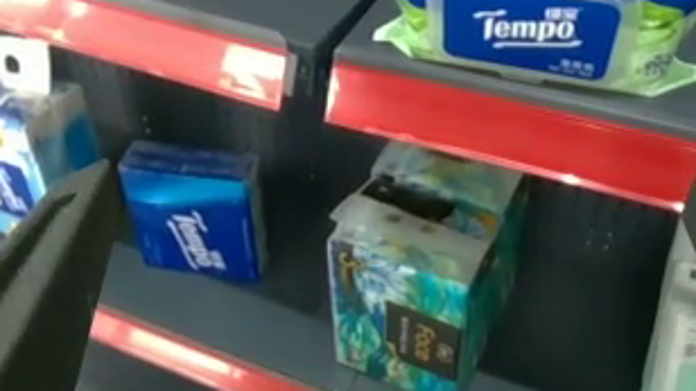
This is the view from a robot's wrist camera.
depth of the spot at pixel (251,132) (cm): 89
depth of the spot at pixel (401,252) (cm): 58
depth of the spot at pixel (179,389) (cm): 102
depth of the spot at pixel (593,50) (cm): 39
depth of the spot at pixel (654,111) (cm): 40
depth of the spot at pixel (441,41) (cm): 42
